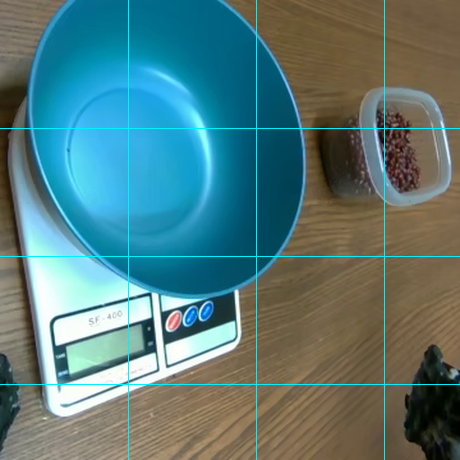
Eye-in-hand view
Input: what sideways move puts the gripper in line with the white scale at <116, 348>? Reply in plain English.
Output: Something like 6.5 centimetres left.
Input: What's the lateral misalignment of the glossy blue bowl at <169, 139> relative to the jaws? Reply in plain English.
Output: Roughly 3.4 centimetres left.
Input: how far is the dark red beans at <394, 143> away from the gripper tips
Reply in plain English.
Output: Estimated at 42.8 centimetres.
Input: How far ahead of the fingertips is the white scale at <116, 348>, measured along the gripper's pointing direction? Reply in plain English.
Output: Around 13.3 centimetres to go.
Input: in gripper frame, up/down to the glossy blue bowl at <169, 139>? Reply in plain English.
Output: Around 0.5 centimetres up, I think.
